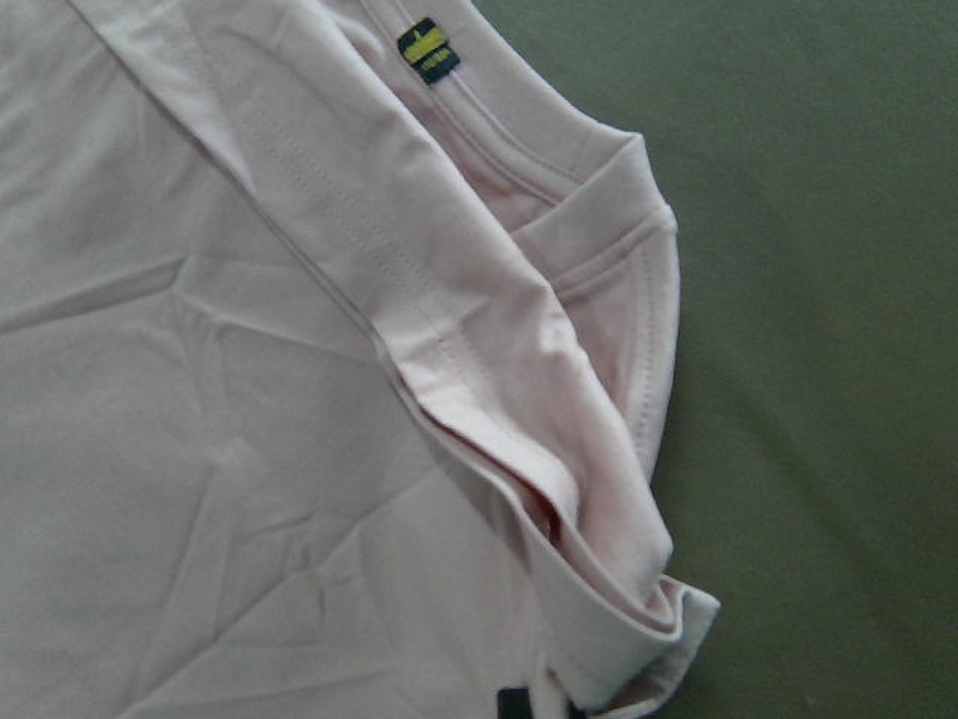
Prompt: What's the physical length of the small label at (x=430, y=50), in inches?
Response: The longest measurement of the small label at (x=430, y=50) is around 0.7 in.

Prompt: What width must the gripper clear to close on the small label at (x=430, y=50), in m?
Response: The small label at (x=430, y=50) measures 0.012 m across.

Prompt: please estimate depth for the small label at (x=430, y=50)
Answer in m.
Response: The range from the camera to the small label at (x=430, y=50) is 0.193 m.

